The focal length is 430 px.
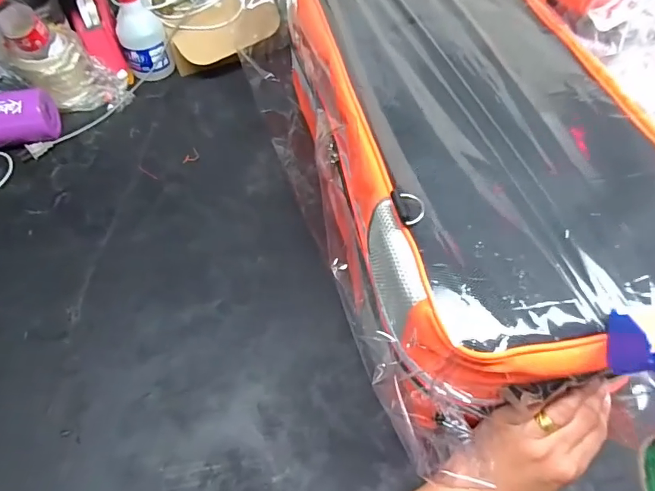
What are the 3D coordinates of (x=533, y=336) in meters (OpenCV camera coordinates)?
(0.138, 0.061, 0.293)

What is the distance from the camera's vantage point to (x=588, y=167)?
38.2 cm

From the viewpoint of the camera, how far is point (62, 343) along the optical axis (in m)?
0.520

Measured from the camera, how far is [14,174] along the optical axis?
0.666 m

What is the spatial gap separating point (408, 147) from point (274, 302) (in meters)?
0.277

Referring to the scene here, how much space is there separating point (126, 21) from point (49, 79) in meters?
0.159

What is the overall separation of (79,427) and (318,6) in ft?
1.821

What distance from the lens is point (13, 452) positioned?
453mm

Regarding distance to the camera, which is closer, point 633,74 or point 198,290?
point 198,290

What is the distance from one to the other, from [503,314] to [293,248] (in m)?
0.345

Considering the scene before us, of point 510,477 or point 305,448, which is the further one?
point 305,448

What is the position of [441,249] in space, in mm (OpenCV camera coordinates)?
(84, 3, 320)

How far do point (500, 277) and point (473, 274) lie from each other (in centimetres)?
2.1

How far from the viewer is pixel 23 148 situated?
0.670 m

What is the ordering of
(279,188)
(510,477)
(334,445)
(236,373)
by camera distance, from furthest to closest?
(279,188) > (236,373) > (334,445) > (510,477)

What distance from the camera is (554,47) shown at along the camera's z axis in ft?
1.589

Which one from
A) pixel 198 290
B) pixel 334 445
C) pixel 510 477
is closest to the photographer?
pixel 510 477

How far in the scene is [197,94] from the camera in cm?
76.6

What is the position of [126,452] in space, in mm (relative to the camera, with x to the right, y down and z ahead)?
(-210, 215, 453)

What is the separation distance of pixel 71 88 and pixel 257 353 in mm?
544

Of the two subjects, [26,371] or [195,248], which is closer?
[26,371]

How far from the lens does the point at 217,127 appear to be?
28.32 inches

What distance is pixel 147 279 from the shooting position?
571 millimetres
